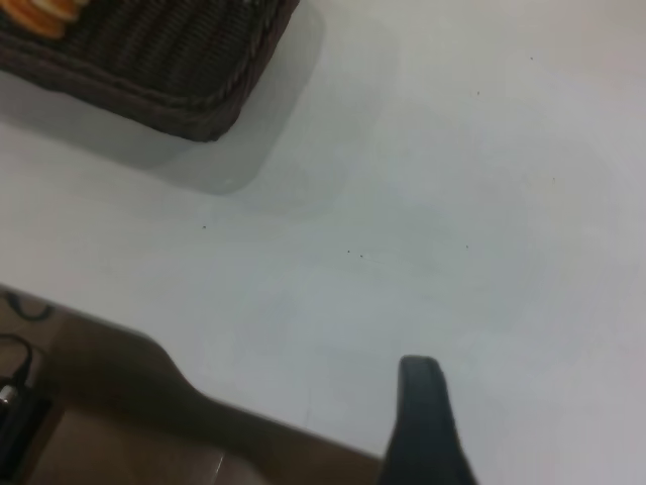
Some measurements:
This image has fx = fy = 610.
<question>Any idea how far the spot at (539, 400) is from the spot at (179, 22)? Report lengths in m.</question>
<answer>0.393</answer>
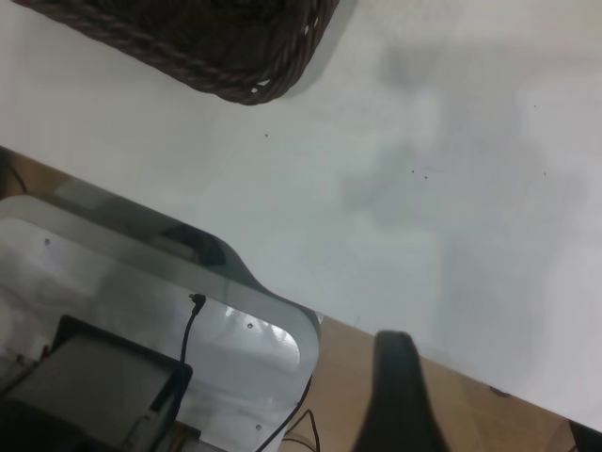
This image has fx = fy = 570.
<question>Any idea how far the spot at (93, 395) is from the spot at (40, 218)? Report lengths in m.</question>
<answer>0.264</answer>
